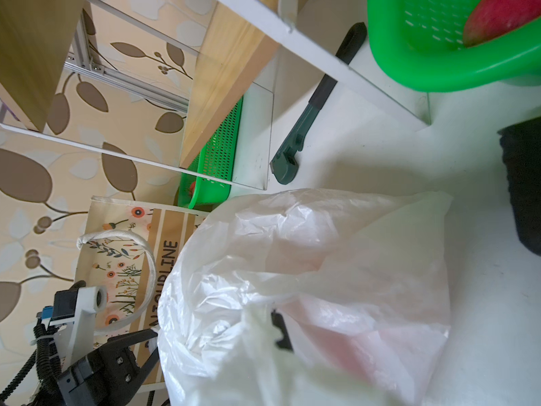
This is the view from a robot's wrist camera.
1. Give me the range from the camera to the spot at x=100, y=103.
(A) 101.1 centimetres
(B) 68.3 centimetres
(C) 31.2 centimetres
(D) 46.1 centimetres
(B)
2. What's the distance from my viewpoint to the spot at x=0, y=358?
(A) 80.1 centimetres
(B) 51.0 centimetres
(B)
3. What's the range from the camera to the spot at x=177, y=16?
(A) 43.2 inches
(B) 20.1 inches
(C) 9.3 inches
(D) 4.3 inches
(B)
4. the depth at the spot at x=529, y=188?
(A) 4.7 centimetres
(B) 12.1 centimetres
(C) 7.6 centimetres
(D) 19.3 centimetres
(B)
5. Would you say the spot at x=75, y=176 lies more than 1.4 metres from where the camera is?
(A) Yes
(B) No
(B)
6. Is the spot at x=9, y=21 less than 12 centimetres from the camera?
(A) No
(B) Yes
(A)
